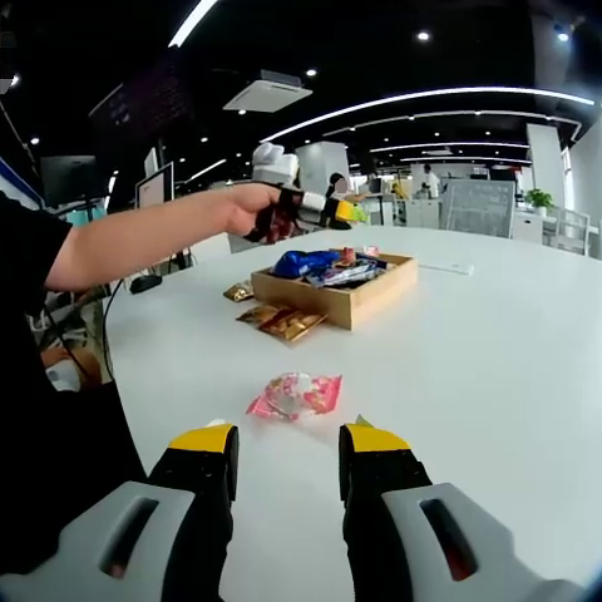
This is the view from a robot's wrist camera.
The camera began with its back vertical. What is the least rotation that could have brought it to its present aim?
around 21 degrees
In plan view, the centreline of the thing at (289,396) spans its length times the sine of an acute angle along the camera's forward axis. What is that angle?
around 2 degrees
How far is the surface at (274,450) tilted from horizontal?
around 0 degrees
